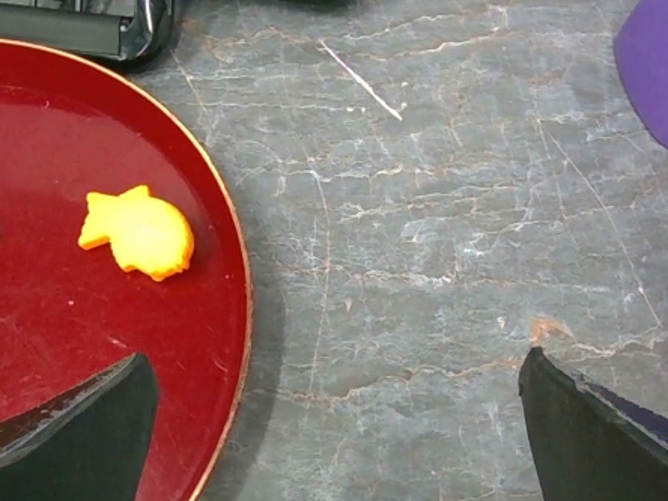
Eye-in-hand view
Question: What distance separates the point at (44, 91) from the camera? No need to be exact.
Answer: 0.34 m

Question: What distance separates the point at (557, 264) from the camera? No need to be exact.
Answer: 0.32 m

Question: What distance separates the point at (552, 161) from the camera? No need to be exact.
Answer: 0.34 m

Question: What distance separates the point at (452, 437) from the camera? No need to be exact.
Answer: 0.28 m

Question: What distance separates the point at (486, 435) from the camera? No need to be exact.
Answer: 0.28 m

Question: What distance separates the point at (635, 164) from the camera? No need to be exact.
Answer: 0.34 m

